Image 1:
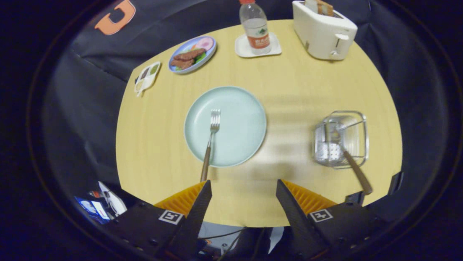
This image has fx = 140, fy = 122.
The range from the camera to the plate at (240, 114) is 30.9 centimetres.
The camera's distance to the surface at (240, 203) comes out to 26.5 centimetres.
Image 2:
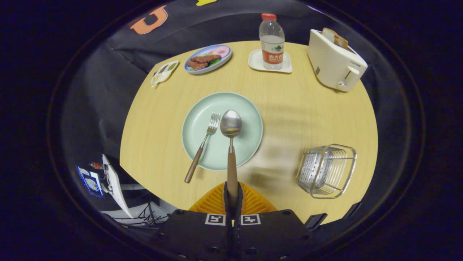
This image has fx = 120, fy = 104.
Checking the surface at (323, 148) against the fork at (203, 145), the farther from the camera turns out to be the fork at (203, 145).
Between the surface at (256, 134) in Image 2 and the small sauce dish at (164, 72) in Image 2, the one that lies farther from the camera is the small sauce dish at (164, 72) in Image 2.
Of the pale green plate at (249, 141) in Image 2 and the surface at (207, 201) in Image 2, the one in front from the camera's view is the surface at (207, 201) in Image 2.
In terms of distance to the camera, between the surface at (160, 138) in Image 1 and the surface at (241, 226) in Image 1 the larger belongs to the surface at (160, 138) in Image 1.
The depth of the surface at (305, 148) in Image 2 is 22.4 centimetres.
